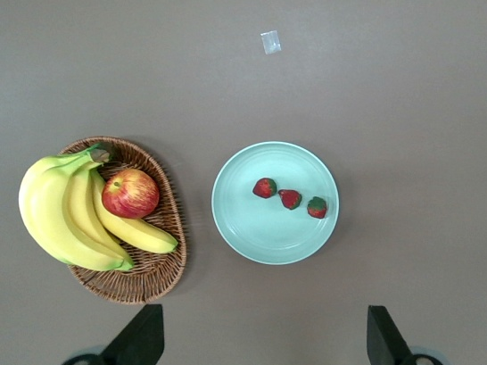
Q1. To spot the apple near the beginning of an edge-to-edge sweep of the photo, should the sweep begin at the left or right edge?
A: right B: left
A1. B

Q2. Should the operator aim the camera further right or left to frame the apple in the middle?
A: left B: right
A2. A

